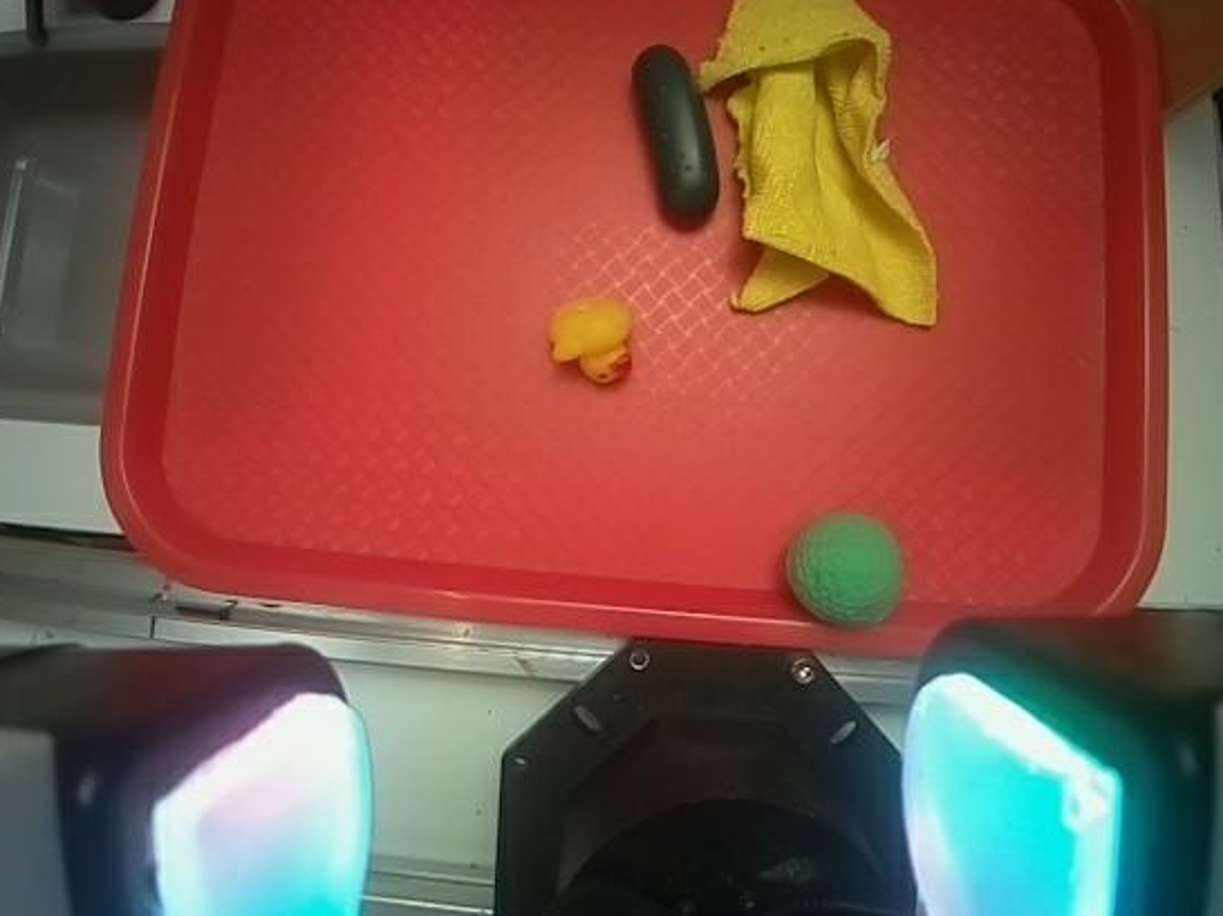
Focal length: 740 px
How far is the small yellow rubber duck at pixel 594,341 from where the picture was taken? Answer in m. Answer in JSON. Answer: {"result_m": 0.280}
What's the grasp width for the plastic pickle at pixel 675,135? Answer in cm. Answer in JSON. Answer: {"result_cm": 2.6}
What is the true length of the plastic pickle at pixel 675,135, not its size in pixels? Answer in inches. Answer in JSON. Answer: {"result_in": 2.9}
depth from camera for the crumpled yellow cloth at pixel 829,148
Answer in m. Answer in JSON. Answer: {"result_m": 0.289}
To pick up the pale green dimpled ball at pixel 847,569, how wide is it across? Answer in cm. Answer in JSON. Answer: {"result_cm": 4.1}
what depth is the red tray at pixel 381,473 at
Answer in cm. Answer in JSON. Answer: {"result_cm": 28.8}
